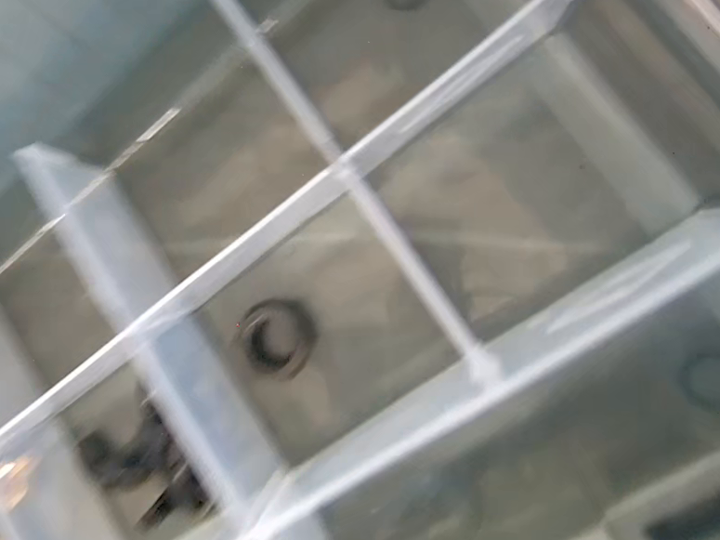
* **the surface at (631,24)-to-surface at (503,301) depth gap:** 0.042 meters.
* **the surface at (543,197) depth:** 0.217 meters.
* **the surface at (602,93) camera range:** 0.213 meters.
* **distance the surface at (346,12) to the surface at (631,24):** 0.084 meters.
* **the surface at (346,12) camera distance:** 0.219 meters.
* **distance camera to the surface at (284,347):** 0.223 meters.
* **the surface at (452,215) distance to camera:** 0.219 meters.
